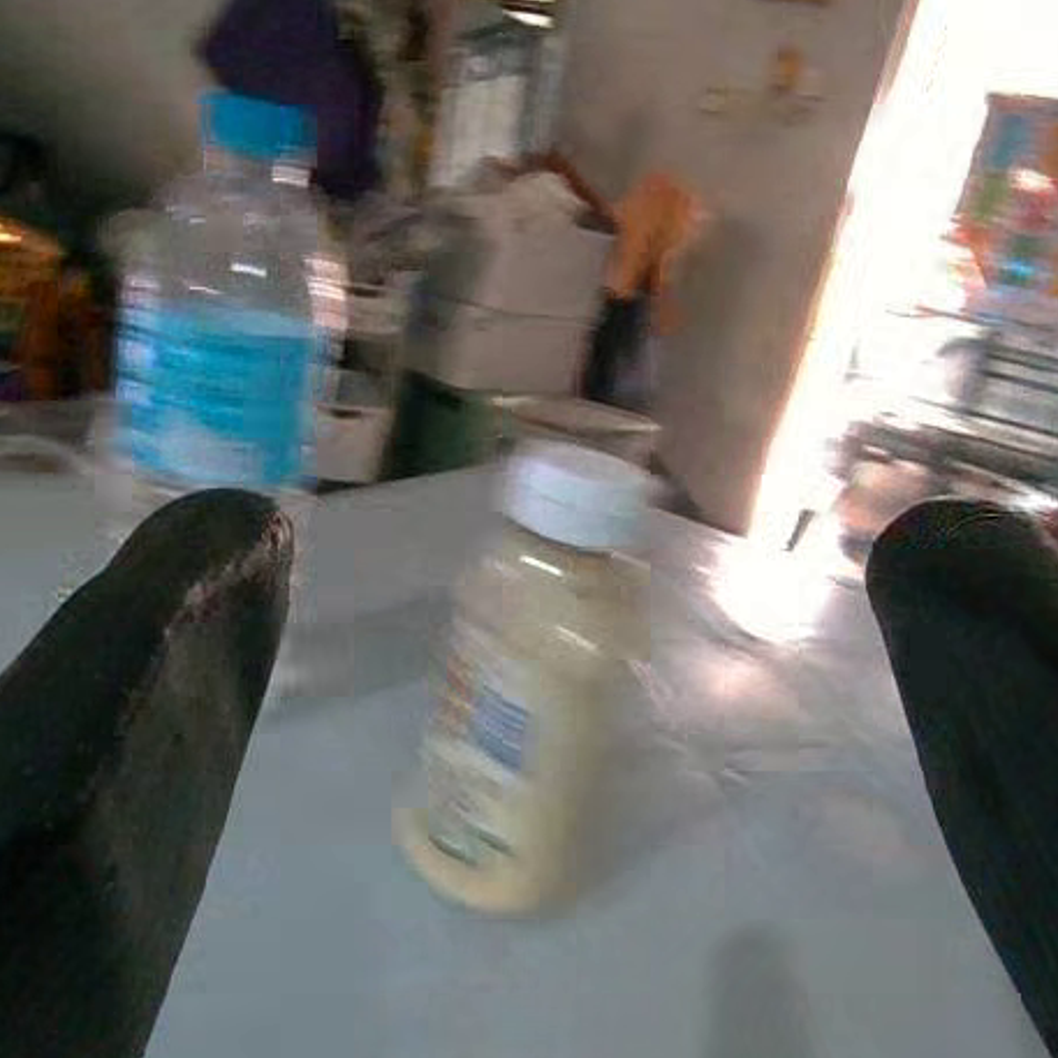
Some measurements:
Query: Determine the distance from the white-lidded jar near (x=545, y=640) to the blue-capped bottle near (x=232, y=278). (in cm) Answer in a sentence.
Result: The estimated distance from the blue-capped bottle near (x=232, y=278) to the white-lidded jar near (x=545, y=640) is 13.7 centimeters.
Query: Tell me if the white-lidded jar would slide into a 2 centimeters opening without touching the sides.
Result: no
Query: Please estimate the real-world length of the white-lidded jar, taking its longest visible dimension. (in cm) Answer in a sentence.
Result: Based on the photo, the length of the white-lidded jar is estimated at 13.3 centimeters.
